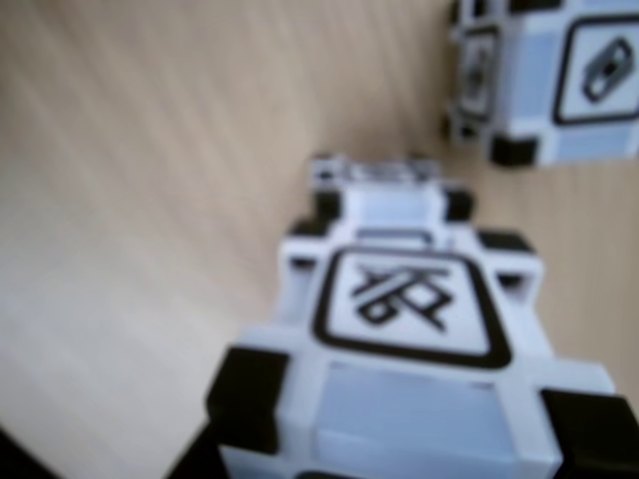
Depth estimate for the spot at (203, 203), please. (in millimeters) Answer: 160
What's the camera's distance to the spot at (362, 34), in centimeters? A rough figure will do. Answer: 12
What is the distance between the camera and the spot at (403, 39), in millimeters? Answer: 124
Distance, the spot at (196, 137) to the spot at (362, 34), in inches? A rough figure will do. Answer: 4
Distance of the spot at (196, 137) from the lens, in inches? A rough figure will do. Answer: 6
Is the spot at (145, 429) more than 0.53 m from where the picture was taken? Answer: No.
